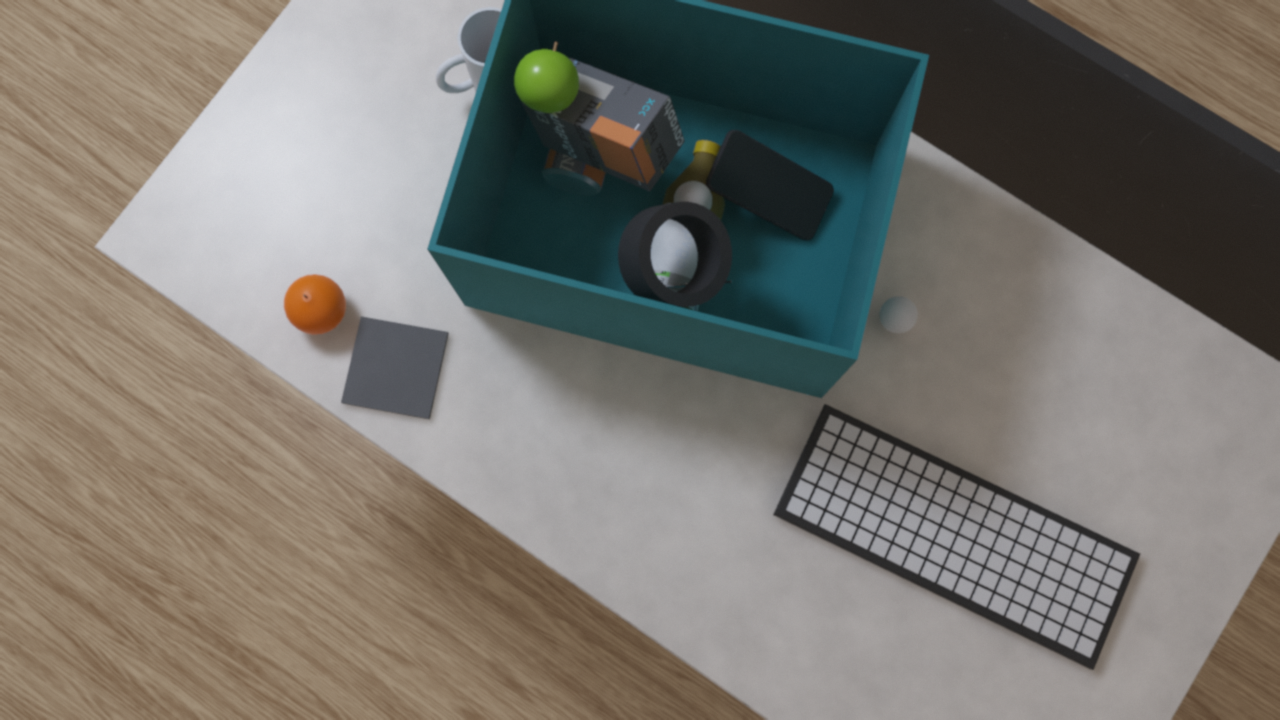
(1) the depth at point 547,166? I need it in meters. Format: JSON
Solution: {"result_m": 1.24}
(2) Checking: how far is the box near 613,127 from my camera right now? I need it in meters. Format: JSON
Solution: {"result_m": 1.12}
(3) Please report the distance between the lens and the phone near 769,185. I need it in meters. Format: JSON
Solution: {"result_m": 1.24}
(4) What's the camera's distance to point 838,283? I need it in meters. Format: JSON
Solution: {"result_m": 1.27}
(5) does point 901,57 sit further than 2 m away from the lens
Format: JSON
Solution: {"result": false}
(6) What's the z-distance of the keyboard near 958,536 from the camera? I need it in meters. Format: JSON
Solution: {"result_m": 1.20}
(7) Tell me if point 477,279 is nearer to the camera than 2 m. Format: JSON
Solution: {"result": true}
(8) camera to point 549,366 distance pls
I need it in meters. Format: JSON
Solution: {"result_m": 1.26}
